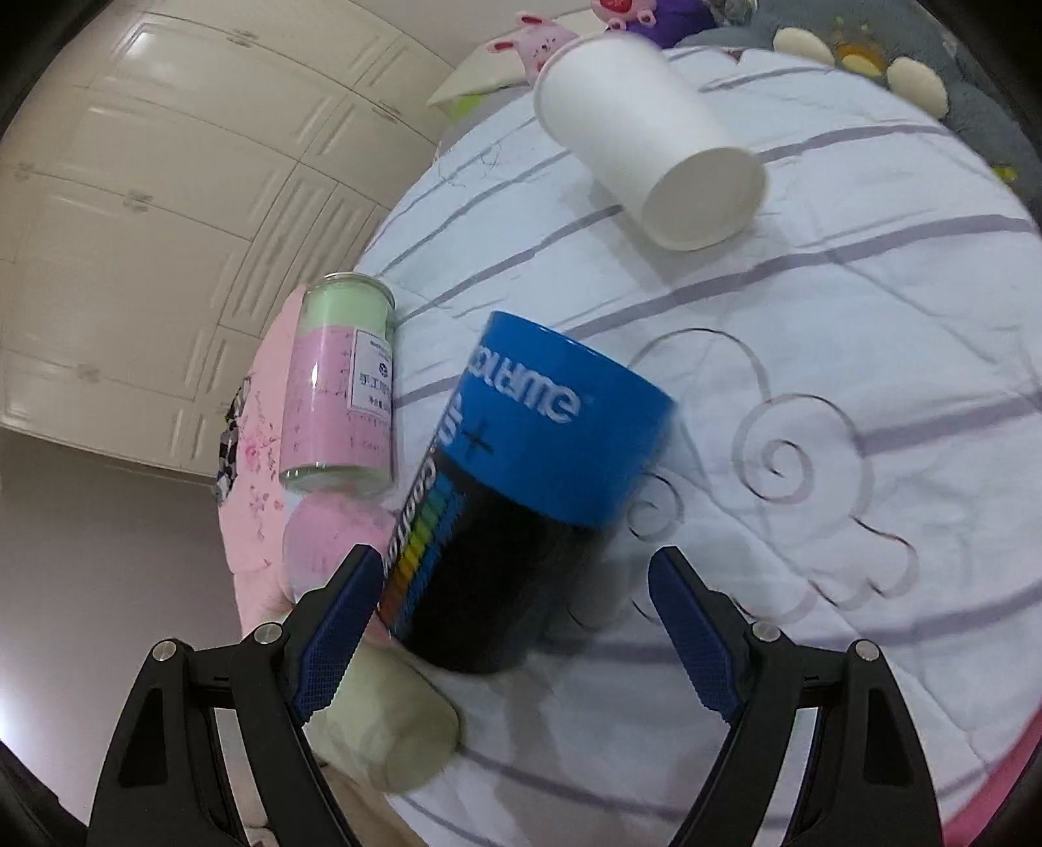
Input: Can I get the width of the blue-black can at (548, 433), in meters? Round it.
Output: 0.06
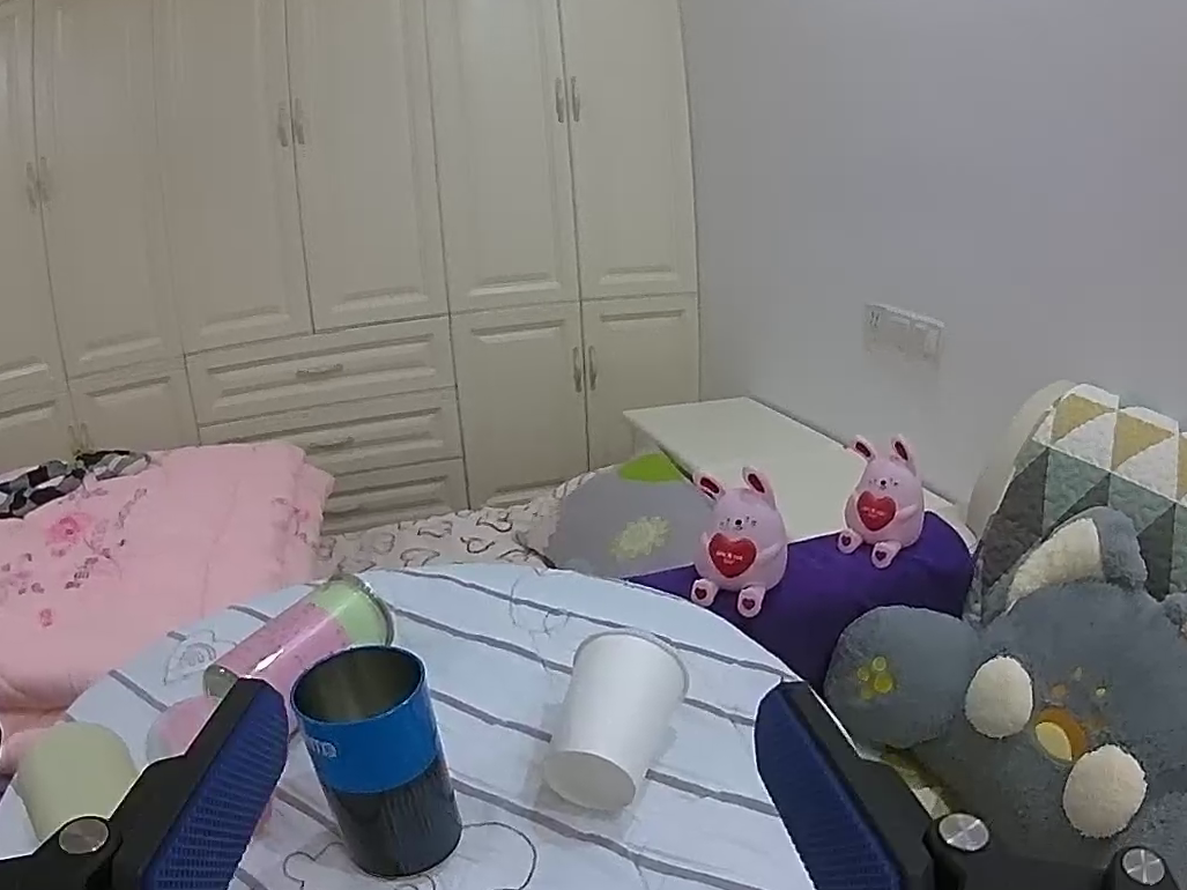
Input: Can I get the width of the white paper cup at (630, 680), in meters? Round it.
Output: 0.06
